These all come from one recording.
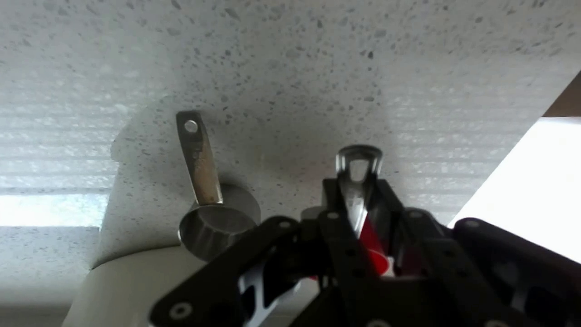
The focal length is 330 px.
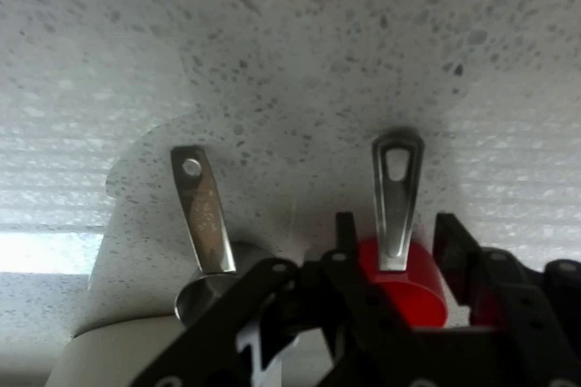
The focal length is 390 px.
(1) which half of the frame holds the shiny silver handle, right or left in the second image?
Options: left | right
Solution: right
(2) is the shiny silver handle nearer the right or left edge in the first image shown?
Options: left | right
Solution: left
